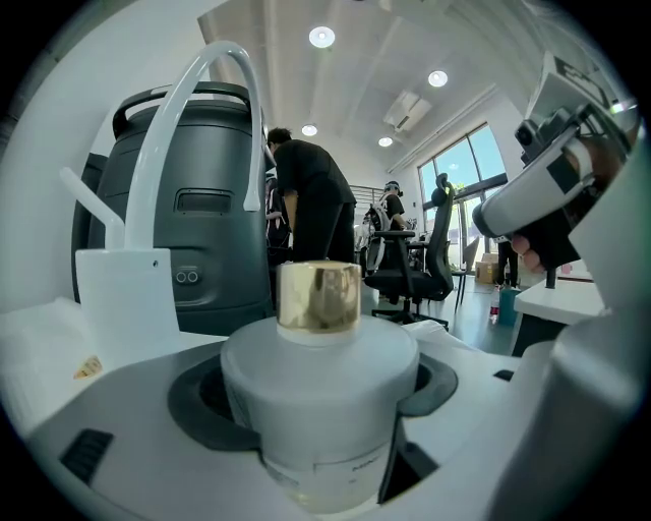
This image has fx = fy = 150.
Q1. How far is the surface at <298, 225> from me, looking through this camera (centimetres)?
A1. 91 cm

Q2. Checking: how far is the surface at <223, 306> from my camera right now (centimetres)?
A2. 29 cm

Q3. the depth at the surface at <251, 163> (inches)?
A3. 9 in

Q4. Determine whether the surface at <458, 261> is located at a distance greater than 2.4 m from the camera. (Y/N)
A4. Y

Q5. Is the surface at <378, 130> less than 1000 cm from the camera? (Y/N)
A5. Y

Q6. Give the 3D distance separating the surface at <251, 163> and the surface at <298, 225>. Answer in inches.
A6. 27 in

